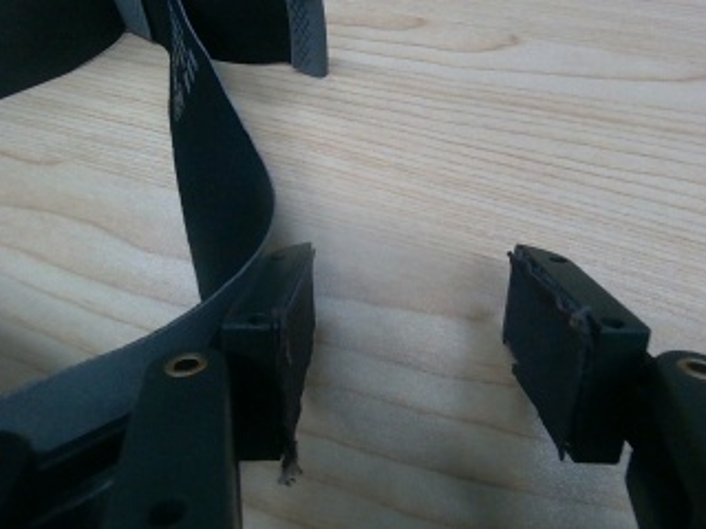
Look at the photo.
Input: Please determine how far apart the point @ (217, 179) and the point at (287, 34) are. I need it in millimeters. No need to be exact.
Output: 58 mm
Input: dist the point at (113, 65) to the point at (508, 336)? I need it in millimeters. No need to be exact.
Output: 152 mm
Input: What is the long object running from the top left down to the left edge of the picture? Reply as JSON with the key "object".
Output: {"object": "dark strap"}
Input: Quick one: depth of the point at (349, 25)? I need it in millimeters. No need to be exact.
Output: 169 mm
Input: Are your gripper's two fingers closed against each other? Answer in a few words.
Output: No, they are apart.
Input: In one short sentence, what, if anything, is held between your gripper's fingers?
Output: Nothing is held between the gripper's fingers.
